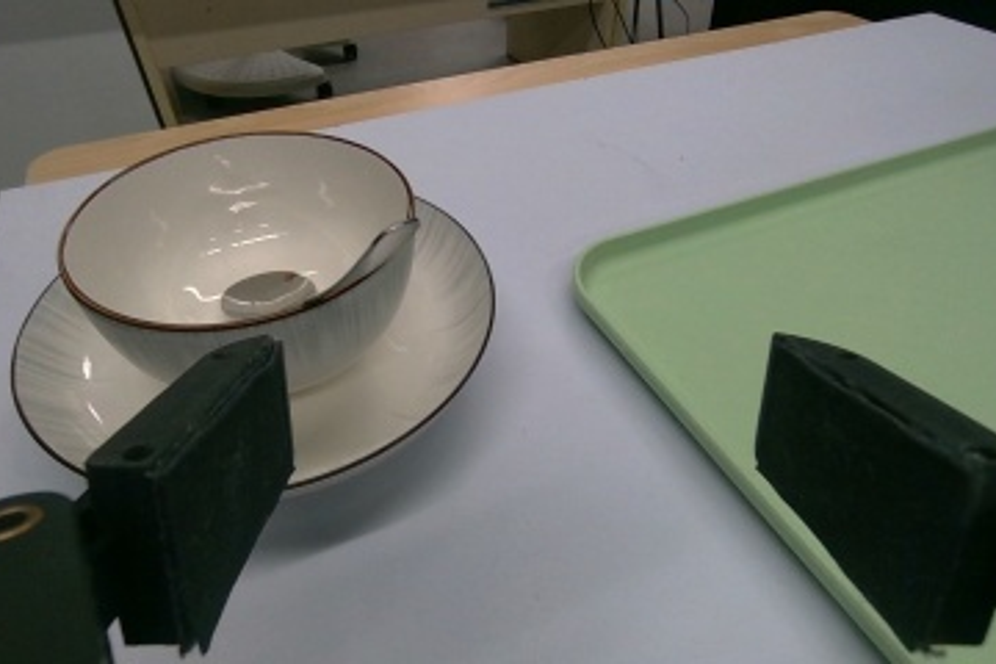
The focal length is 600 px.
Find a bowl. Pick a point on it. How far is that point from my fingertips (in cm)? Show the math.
Where the fingertips would meet: at (513, 372), depth ≈ 11.4 cm
Bowl: at (253, 203), depth ≈ 24.0 cm
Forward = object depth − fingertip depth = 24.0 − 11.4 = 12.6 cm
Right of the fingertips ≈ -9.4 cm
Down from the fingertips ≈ -5.9 cm
Distance = √(forward² + right² + down²) = √(12.6² + (-9.4)² + (-5.9)²) = 16.8 cm
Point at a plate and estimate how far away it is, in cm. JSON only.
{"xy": [81, 388], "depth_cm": 21.5}
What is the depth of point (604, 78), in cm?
46.2
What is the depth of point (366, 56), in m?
1.94
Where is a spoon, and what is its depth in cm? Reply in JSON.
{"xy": [278, 291], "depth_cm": 23.7}
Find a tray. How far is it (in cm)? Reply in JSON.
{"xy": [883, 261], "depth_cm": 29.8}
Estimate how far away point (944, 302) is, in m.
0.28
